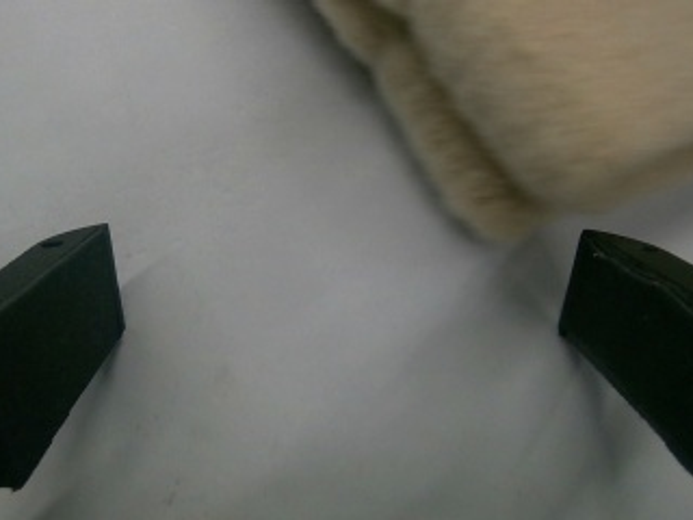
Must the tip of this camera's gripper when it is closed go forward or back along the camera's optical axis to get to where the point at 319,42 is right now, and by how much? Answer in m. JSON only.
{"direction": "forward", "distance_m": 0.020}

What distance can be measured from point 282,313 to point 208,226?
0.088ft

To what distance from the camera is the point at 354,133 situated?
0.12m

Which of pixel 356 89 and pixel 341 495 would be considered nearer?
pixel 341 495

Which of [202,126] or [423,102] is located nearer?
[423,102]

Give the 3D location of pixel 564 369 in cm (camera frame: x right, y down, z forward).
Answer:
(4.4, 2.2, 9.9)

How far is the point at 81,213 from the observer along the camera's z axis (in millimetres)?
103

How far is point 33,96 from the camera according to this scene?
0.380ft

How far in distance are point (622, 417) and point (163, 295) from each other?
0.316ft

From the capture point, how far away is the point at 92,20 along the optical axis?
0.422 ft

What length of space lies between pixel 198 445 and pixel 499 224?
0.228 feet

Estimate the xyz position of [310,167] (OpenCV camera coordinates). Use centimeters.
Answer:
(-0.9, -2.2, 11.4)

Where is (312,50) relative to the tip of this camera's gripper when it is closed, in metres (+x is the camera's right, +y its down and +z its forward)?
(-0.011, -0.060, 0.019)

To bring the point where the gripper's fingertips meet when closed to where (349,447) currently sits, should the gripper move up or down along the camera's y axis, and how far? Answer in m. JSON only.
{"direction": "down", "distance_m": 0.033}

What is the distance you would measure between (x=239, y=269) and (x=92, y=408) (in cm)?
4.0

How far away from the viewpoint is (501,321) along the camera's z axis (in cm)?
10.2

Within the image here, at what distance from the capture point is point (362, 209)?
0.364 ft

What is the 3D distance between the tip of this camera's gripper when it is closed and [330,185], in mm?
21

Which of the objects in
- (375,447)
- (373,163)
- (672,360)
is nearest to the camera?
(672,360)

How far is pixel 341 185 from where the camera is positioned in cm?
11.3

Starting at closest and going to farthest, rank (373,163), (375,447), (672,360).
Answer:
(672,360), (375,447), (373,163)

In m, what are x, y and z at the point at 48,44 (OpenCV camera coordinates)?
(-0.083, -0.060, 0.124)

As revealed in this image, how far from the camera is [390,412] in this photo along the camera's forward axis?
9.2 cm

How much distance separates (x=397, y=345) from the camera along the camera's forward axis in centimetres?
9.8

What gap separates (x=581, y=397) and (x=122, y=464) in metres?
0.09

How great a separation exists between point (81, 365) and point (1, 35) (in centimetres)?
10.9

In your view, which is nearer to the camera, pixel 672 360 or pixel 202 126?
pixel 672 360
